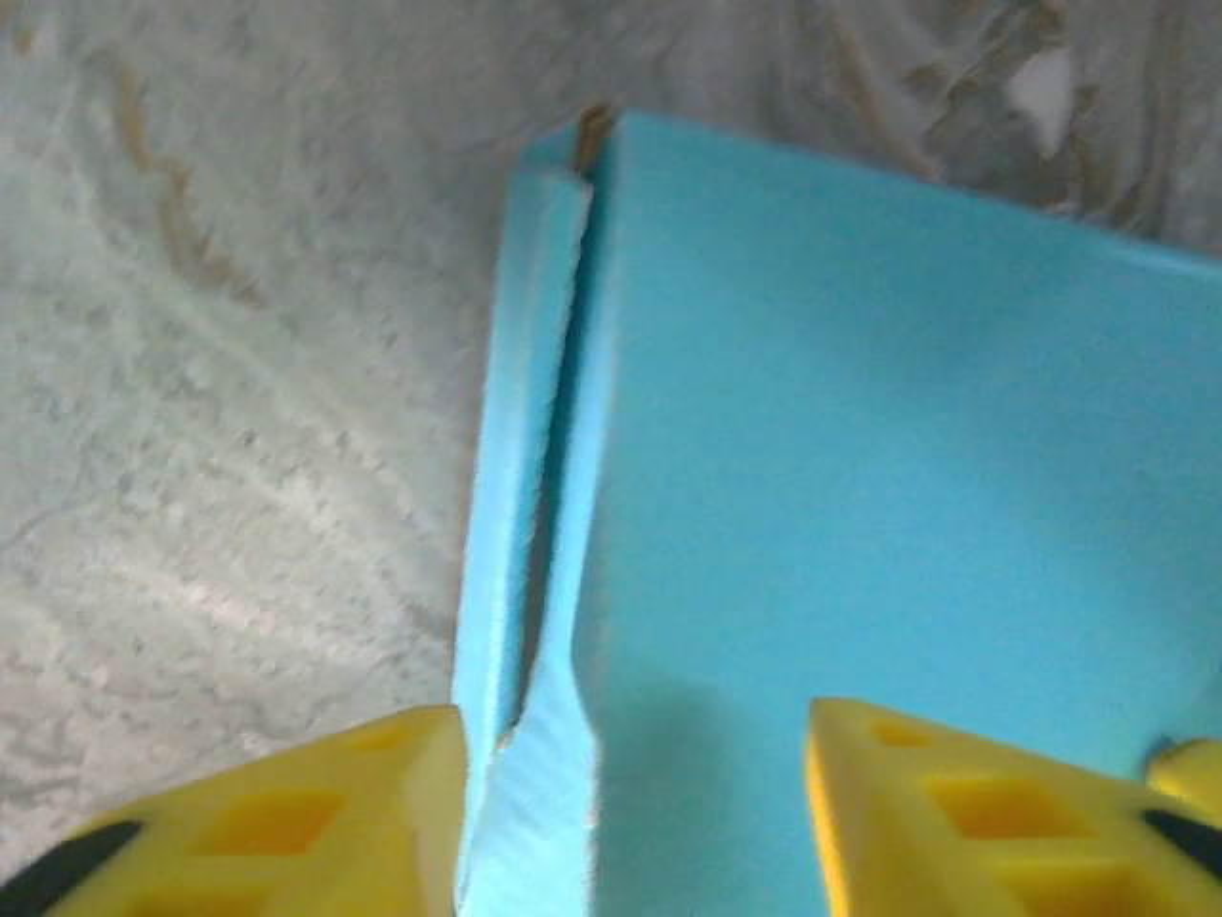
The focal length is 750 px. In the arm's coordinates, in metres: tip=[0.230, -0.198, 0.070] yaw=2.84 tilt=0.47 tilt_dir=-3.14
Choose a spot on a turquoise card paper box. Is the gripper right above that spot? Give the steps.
Turquoise card paper box: at (837, 428)
Where the gripper would land: (501, 564)
Offset right in the image ≈ 0.045 m
Offset up in the image ≈ 0.030 m
Image right, in the arm's axes = (cos(yaw), sin(yaw)) = (cos(2.84), sin(2.84)) = (-0.955, 0.297)
Image up, in the arm's axes = (-sin(yaw), cos(yaw)) = (-0.297, -0.955)
Move = offset right * image right + offset up * image up = 0.045 * (-0.955, 0.297) + 0.030 * (-0.297, -0.955) = (-0.052, -0.015) m
Goal = tip + move = (0.230, -0.198) + (-0.052, -0.015) = (0.178, -0.213) m
Length of the move = sqrt((-0.052)^2 + (-0.015)^2) = 0.054 m
Lined up (within 0.02 m)? 0.054 >= 0.02, so no
